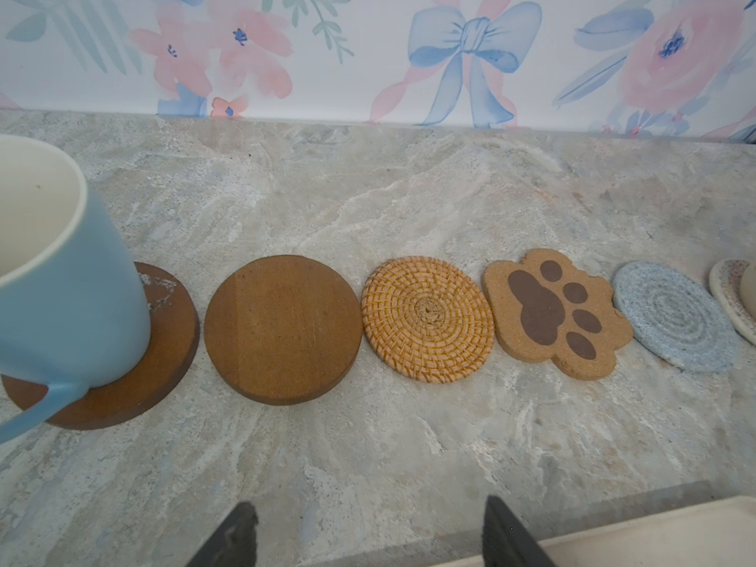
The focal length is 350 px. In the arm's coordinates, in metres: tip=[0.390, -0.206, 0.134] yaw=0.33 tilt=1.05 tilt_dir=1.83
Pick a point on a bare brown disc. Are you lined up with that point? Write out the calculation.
Bare brown disc: at (284, 328)
Where the gripper would land if it went straight down: (333, 545)
Gap right in the image ≈ -0.040 m
Gap up in the image ≈ 0.120 m
Image right, in the arm's axes = (cos(yaw), sin(yaw)) = (cos(0.33), sin(0.33)) = (0.946, 0.324)
Image up, in the arm's axes = (-sin(yaw), cos(yaw)) = (-0.324, 0.946)
Move = gap right · image right + gap up · image up = -0.040 · (0.946, 0.324) + 0.120 · (-0.324, 0.946) = (-0.077, 0.101) m
Target = tip + move = (0.390, -0.206) + (-0.077, 0.101) = (0.313, -0.105) m
Length of the move = √((-0.077)² + 0.101²) = 0.127 m
Lined up (within 0.02 m)? 0.127 ≥ 0.02, so no
